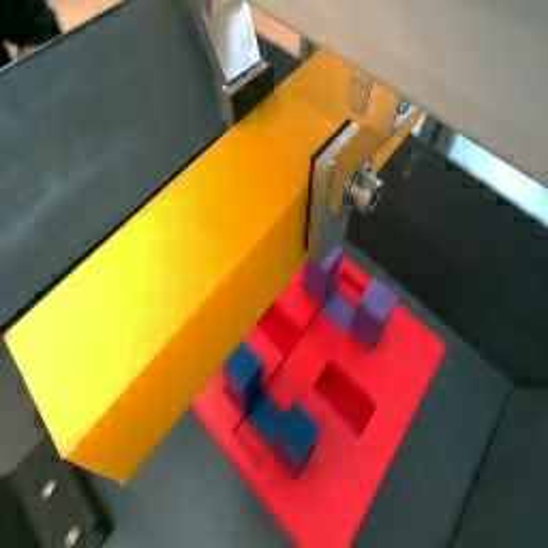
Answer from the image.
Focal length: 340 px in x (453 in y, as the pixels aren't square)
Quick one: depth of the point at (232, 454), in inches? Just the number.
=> 13.2
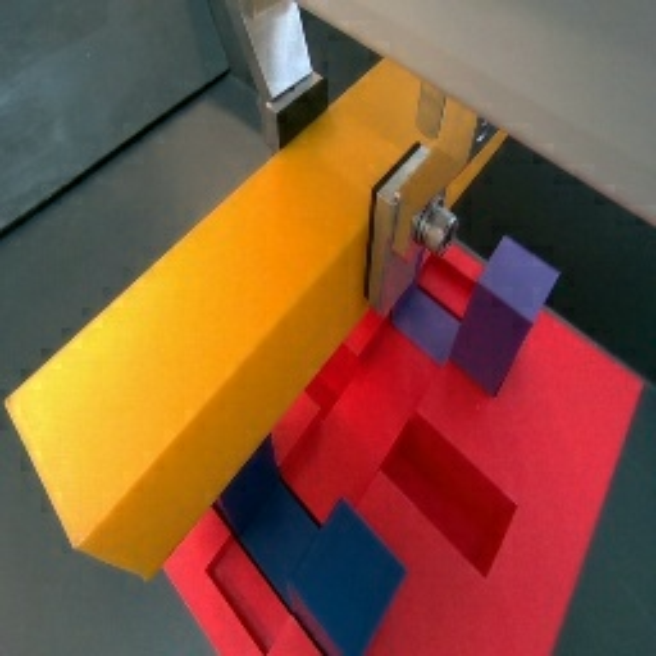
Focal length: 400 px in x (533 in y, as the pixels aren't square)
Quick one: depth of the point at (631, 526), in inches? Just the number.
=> 9.8
